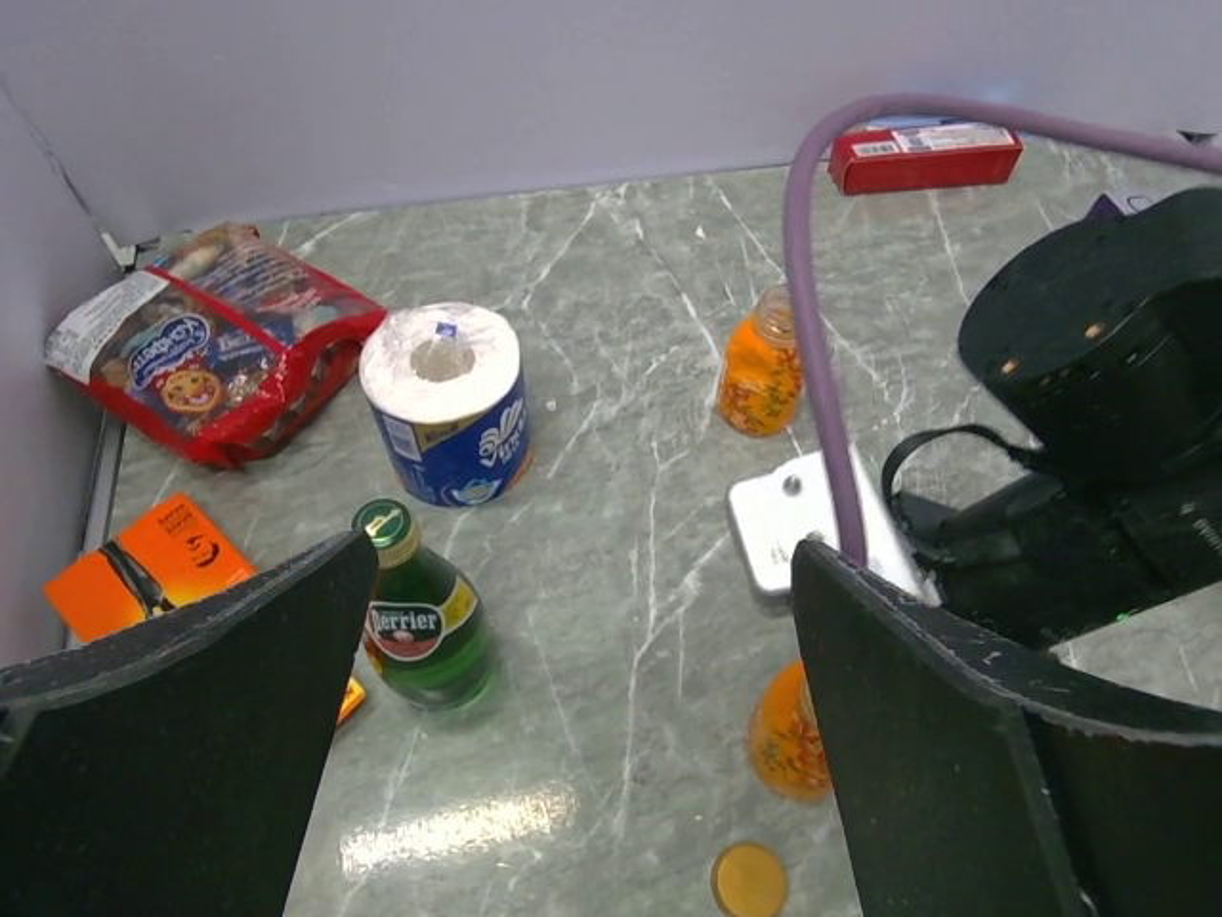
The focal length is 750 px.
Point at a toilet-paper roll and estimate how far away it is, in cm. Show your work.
Position in the image: (443, 386)
Endpoints: (431, 306), (460, 505)
Apparent size = √((460 − 431)² + (505 − 306)²) = 201 px
True size ≈ 13.8 cm
Distance from the camera = focal length × true size / apparent size = 750 × 13.8 / 201 = 51.5 cm
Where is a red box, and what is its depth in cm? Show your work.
Position in the image: (944, 153)
Endpoints: (923, 128), (928, 189)
Apparent size = √((928 − 923)² + (189 − 128)²) = 61 px
True size ≈ 6.0 cm
Distance from the camera = focal length × true size / apparent size = 750 × 6.0 / 61 = 73.8 cm
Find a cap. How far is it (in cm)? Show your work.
Position in the image: (384, 520)
Endpoints: (370, 502), (407, 558)
Apparent size = √((407 − 370)² + (558 − 502)²) = 67 px
True size ≈ 2.9 cm
Distance from the camera = focal length × true size / apparent size = 750 × 2.9 / 67 = 32.5 cm
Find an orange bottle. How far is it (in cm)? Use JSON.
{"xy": [760, 373], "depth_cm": 53.3}
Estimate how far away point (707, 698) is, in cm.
46.9
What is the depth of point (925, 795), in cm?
8.6
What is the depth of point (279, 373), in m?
0.53
